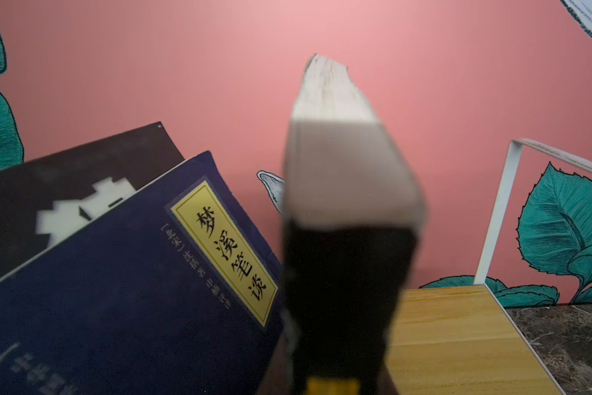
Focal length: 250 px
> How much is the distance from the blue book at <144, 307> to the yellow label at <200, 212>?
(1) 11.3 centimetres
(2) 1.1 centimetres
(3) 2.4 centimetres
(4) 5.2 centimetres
(4) 5.2 centimetres
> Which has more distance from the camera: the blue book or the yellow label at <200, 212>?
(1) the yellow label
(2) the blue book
(1) the yellow label
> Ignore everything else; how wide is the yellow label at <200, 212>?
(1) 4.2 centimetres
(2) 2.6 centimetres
(2) 2.6 centimetres
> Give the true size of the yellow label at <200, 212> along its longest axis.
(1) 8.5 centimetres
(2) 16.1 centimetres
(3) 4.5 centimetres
(1) 8.5 centimetres
